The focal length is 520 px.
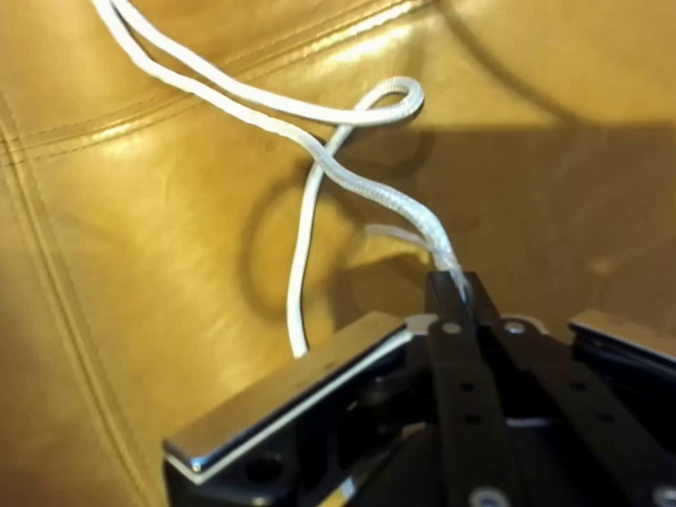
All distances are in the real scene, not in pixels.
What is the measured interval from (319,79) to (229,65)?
4.4 cm

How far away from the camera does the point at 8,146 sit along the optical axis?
259 millimetres

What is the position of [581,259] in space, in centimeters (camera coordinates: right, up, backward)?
(11.2, -0.3, -23.2)

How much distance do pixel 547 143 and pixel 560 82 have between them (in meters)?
0.027

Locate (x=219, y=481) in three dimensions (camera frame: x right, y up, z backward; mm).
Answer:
(-19, -37, -84)

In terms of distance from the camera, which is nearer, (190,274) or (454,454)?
(454,454)

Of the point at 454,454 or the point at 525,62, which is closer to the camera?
the point at 454,454

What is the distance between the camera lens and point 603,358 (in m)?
0.117

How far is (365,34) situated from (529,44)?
7.4 cm

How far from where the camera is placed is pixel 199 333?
0.262 metres

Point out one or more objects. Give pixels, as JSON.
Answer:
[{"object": "white braided rope", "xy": [403, 204]}]

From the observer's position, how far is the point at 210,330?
262mm

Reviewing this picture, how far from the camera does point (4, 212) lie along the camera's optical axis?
0.253 meters

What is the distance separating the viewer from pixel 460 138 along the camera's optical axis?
23.7cm

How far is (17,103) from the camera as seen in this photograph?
0.261m

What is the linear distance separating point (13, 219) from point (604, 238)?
0.909 feet

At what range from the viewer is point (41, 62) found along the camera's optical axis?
0.260m

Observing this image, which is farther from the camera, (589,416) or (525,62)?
(525,62)
